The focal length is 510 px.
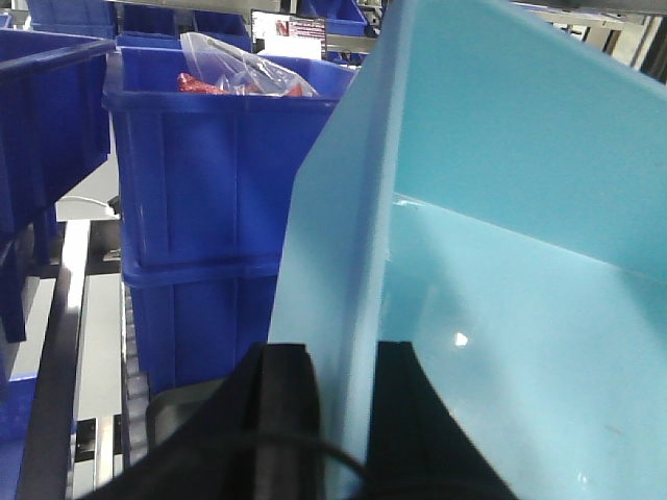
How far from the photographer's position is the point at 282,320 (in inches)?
8.01

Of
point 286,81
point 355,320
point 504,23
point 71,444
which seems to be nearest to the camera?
point 355,320

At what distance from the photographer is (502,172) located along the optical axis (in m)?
0.246

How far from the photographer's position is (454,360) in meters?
0.220

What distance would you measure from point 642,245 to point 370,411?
23.6cm

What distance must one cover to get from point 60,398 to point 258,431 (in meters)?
0.519

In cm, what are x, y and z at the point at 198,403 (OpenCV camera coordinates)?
(-12.9, 18.6, 54.4)

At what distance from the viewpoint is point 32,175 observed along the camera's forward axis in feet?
1.754

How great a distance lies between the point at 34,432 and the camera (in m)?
0.480

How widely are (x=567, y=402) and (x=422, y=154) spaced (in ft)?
0.416

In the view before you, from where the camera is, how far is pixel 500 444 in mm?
210

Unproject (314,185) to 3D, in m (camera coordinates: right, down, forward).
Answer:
(-0.003, -0.017, 0.217)

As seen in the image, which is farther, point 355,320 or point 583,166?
point 583,166

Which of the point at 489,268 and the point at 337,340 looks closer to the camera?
the point at 337,340

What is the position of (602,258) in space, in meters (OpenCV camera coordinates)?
(0.148, 0.017, 0.273)

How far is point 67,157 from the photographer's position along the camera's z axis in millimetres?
619

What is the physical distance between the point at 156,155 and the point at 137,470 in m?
0.433

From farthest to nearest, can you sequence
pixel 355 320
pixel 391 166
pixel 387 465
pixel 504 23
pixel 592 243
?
pixel 592 243 > pixel 504 23 > pixel 391 166 > pixel 355 320 > pixel 387 465

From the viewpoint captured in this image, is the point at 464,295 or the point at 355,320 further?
the point at 464,295

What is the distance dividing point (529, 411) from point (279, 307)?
0.378 ft

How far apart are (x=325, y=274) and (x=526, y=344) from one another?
0.124 meters

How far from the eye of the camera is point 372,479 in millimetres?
73

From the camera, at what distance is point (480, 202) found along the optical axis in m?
0.254
